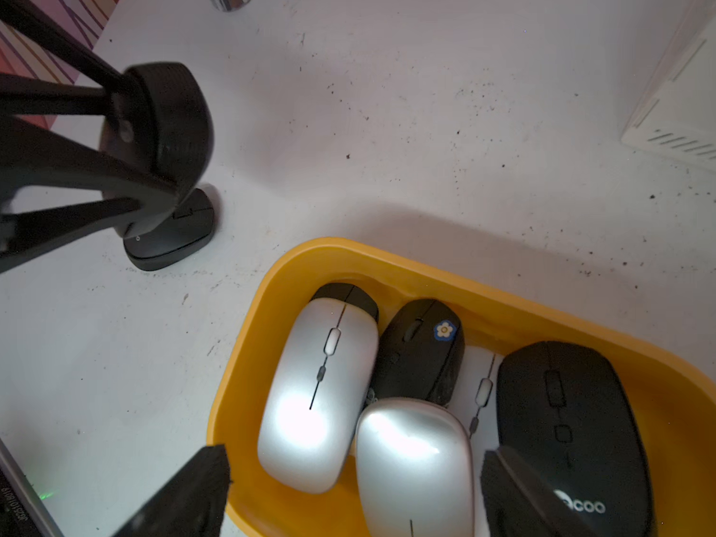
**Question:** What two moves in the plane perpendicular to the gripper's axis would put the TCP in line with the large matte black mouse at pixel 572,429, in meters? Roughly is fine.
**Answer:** It's 0.10 meters right and 0.04 meters down in the gripper's frame.

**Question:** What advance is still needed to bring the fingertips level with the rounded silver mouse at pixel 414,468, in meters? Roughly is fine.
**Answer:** 0.04 meters more.

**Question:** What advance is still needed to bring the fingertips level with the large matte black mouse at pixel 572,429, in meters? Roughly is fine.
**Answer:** 0.04 meters more.

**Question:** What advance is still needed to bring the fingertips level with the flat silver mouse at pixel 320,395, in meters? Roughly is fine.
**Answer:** 0.08 meters more.

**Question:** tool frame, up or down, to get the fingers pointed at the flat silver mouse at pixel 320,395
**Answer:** In the gripper's frame, the vertical direction toward the flat silver mouse at pixel 320,395 is down.

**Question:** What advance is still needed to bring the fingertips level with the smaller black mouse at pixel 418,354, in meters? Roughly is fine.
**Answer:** 0.09 meters more.

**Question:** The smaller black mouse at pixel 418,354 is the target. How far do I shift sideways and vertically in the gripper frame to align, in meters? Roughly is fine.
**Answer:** The sideways and vertical offset from the gripper's axis to the smaller black mouse at pixel 418,354 is 0.03 meters right and 0.03 meters down.

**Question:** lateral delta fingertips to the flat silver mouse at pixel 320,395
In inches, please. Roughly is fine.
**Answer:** About 1 inch to the left.

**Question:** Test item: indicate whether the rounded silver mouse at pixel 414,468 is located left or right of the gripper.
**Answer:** Right, that's it.

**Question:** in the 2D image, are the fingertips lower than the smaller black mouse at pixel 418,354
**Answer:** Yes.

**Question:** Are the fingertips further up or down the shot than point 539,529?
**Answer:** The fingertips are further up in the shot.

